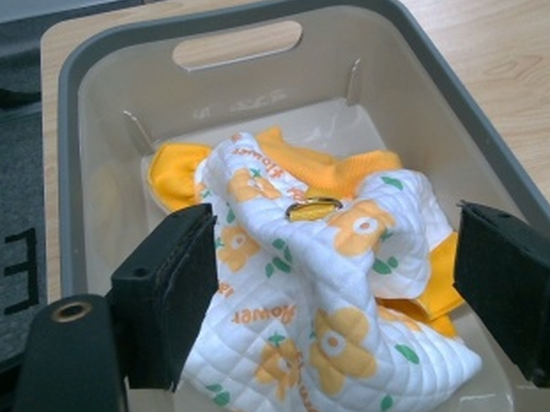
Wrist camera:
Give me the depth of the crumpled quilted garment near (320, 305). Use inches. Digits only.
5.3

Depth reading at the slot handle near (237, 43)? Use inches. Digits only.
11.6

What is the depth value of the point at (2, 114)? Use inches. Digits only.
44.0

The point at (352, 89) is how far from the camera? Use inches. Digits only.
11.1

closest to cam between the point at (195, 124) and the point at (375, 36)?
point at (375, 36)

